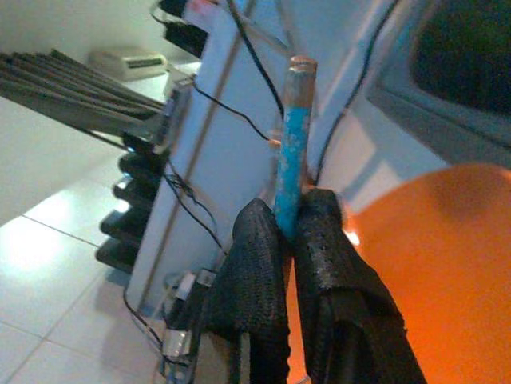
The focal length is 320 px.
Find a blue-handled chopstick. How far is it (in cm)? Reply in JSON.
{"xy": [288, 159], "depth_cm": 8.7}
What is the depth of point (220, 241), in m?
0.620
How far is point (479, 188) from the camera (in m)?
0.146
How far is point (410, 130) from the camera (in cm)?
26.2
